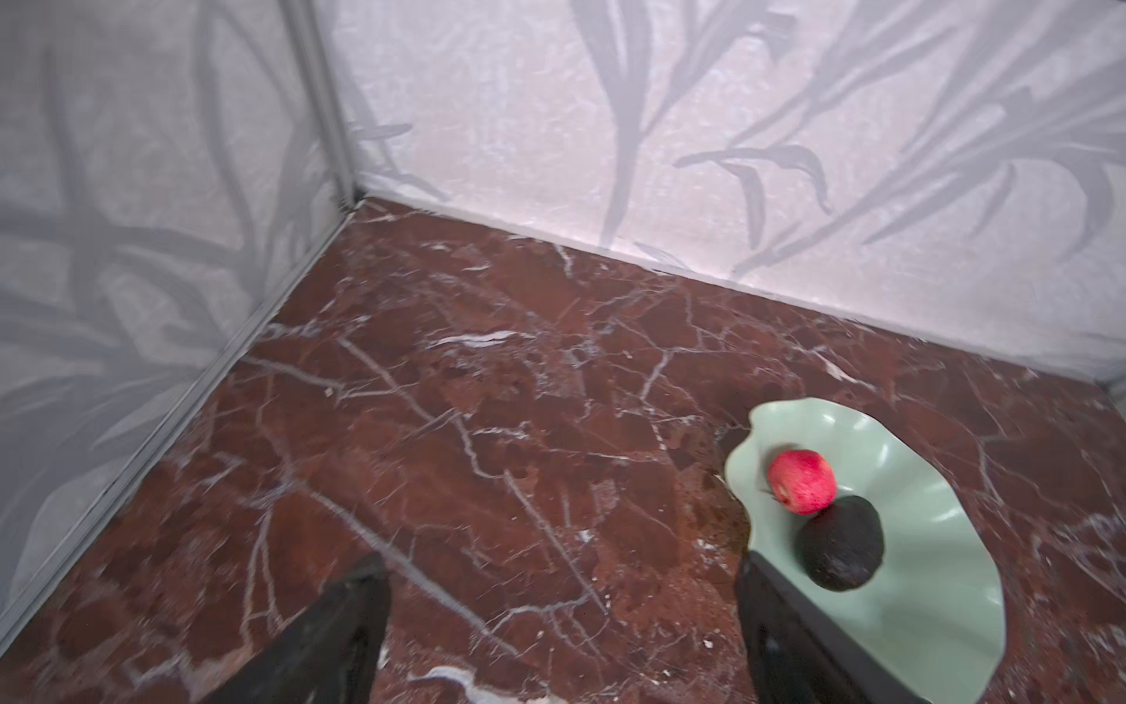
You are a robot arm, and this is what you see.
Operator: A card covers exactly one half of the image, right or left. Which half must it be if the red apple is showing?
Robot: left
Operator: Would the pale green fruit bowl at pixel [950, 549] be on the right or left hand side of a person looking over the camera's shoulder?
Robot: right
Operator: If the robot kept only the right half of the image, would the dark avocado still be visible?
Robot: yes
